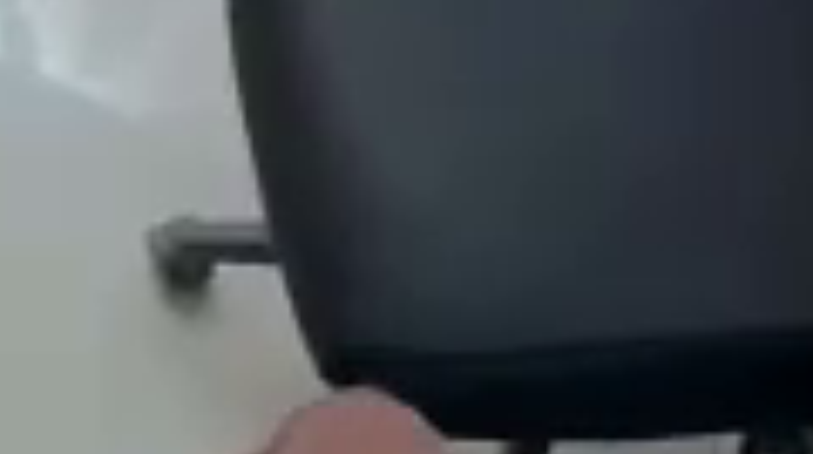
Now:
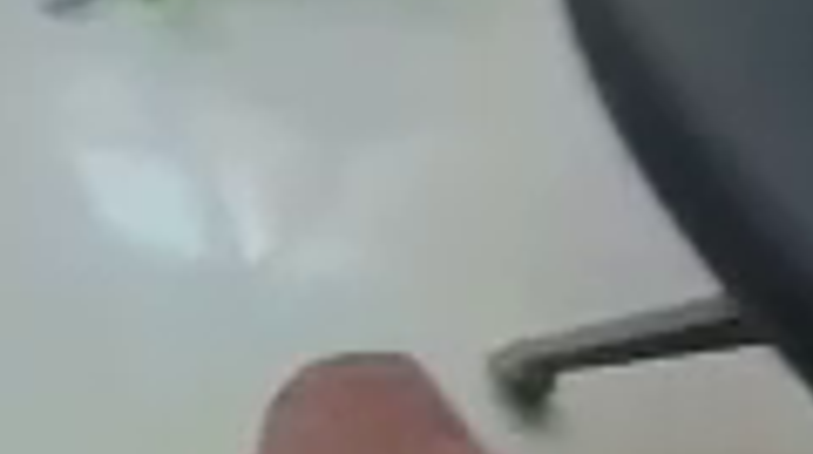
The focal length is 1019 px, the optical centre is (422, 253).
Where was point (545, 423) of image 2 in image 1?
[200, 309]
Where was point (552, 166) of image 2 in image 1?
hidden
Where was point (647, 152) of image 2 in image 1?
[245, 59]
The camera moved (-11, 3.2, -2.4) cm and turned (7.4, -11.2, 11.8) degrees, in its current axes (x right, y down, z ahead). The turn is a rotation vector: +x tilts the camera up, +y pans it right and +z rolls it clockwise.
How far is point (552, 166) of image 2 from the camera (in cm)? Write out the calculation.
Same point in image 1: hidden, so can't triangulate
Depth: about 109.6 cm
